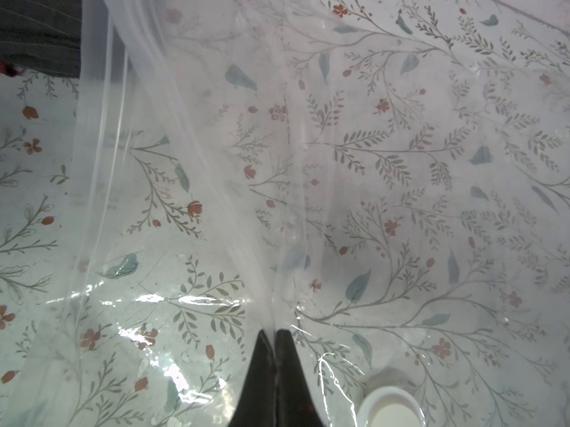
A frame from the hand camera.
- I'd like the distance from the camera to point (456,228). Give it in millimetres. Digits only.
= 240
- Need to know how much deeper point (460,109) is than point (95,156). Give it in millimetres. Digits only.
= 83
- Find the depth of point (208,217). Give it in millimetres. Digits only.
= 194
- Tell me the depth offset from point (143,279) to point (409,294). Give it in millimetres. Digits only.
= 43
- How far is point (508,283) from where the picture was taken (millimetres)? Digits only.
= 242
